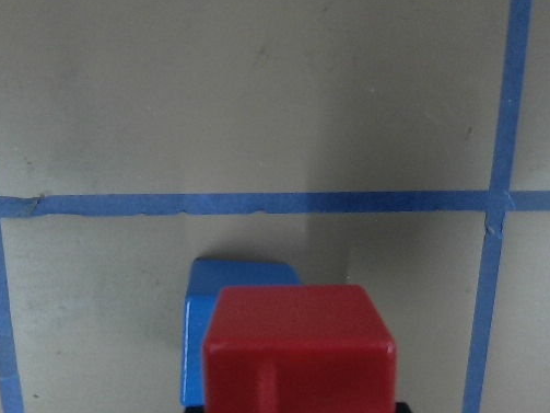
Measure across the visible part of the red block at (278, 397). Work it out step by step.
Physical size ~ 4.8 cm
Opposite edges: (206, 397), (394, 397)
Size in pixels = 394 - 206 = 188 px
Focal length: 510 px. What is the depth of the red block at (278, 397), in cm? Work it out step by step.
Depth = focal length * physical size / size in pixels = 510 * 4.8 / 188 = 13.0 cm
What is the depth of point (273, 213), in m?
0.24
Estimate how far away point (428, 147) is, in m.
0.23
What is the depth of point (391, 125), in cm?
23.1
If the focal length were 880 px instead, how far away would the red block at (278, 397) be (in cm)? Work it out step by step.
Depth = focal length * physical size / size in pixels = 880 * 4.8 / 188 = 22.5 cm
